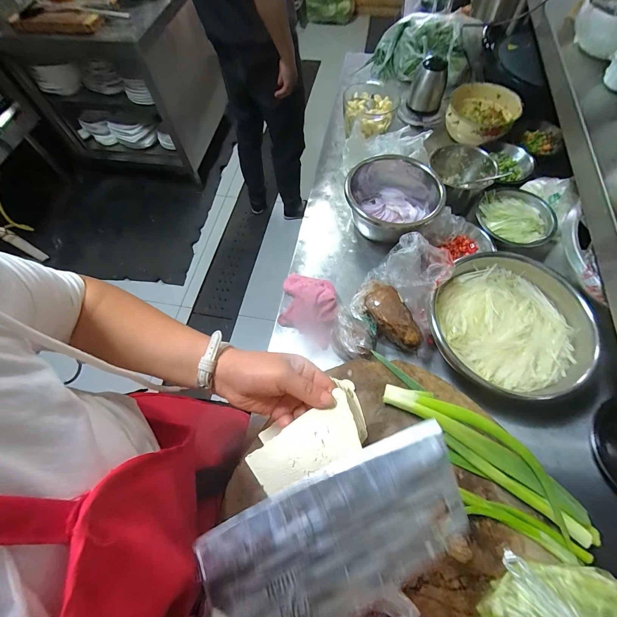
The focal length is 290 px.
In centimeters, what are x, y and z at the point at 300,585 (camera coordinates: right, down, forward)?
(-0.5, 17.8, 18.8)

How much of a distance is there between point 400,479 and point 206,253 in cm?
163.8

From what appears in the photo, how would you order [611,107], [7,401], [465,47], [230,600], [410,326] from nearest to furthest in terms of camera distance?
[7,401]
[230,600]
[410,326]
[611,107]
[465,47]

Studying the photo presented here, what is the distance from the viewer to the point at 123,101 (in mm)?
1499

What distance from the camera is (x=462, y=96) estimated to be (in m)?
0.89

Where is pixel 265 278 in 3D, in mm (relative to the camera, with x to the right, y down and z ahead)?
(-231, -162, 1578)

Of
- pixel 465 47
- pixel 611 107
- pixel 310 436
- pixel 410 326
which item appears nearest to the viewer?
pixel 310 436

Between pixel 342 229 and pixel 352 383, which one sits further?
pixel 342 229

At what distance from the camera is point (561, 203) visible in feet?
2.20

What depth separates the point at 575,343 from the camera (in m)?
0.51

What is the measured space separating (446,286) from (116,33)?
1.76 m

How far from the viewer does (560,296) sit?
54.1cm

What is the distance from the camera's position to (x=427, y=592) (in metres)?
0.35

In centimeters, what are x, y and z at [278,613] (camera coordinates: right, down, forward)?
(-1.9, 19.2, 18.5)

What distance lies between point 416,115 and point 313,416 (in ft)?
3.31

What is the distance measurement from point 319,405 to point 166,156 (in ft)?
6.26

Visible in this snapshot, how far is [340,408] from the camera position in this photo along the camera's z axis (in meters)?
0.28

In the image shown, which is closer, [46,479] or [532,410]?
[46,479]

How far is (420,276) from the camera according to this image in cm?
54.3

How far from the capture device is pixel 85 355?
0.748 ft

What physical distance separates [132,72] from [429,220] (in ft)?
4.96

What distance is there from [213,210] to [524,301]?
1.67 metres

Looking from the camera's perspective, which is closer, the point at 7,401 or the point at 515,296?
the point at 7,401
